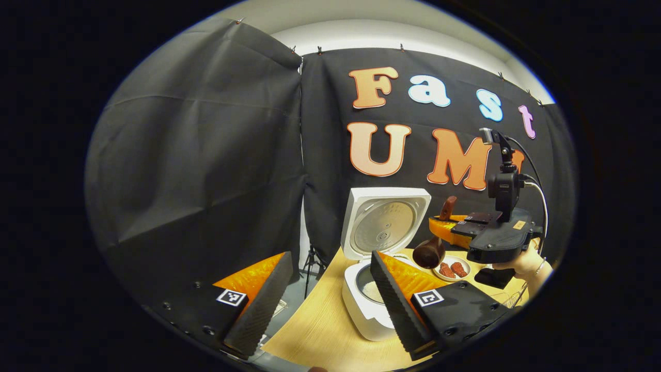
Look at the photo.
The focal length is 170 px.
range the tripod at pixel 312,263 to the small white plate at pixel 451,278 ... 39.6 inches
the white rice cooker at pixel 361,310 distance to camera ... 10.2 inches
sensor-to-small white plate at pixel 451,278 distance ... 16.0 inches
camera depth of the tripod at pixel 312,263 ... 45.5 inches
